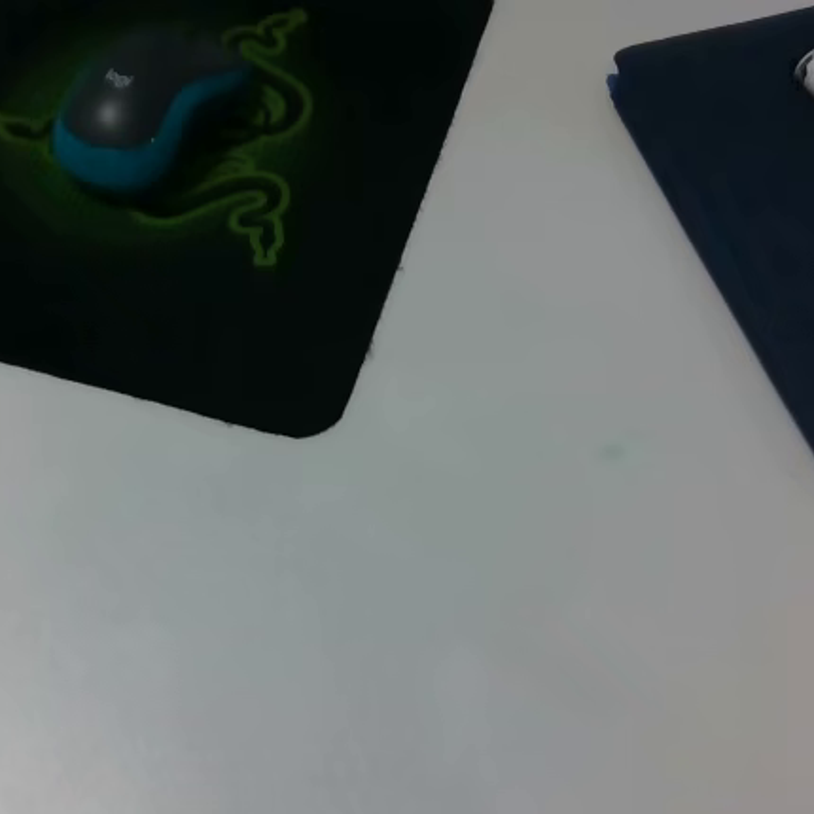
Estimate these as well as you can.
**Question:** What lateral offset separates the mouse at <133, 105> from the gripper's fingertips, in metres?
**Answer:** left 0.071

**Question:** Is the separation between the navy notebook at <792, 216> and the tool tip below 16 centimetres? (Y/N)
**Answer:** N

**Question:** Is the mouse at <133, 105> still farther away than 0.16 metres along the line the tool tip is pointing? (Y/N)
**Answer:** Y

